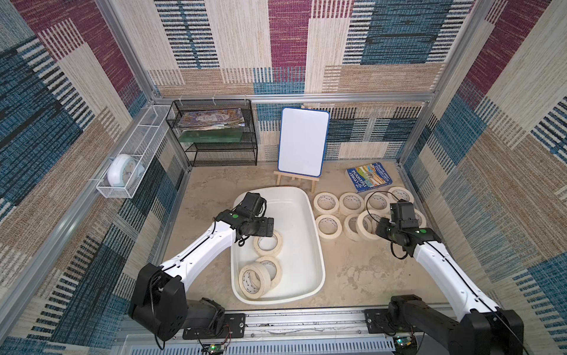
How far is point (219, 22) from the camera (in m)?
0.75
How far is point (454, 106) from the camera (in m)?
0.88
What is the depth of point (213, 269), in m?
0.88
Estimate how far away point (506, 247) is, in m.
0.68
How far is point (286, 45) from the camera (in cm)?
81.7
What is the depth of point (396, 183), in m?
1.15
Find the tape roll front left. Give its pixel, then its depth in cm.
(255, 282), 80.4 cm
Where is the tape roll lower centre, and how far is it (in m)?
(276, 281), 0.812 m
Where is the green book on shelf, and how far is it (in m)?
(195, 136), 1.008 m
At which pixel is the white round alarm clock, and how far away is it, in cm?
(123, 169), 63.5 cm
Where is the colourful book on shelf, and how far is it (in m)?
(223, 117), 0.876 m
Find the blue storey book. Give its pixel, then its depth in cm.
(365, 177), 113.3 cm
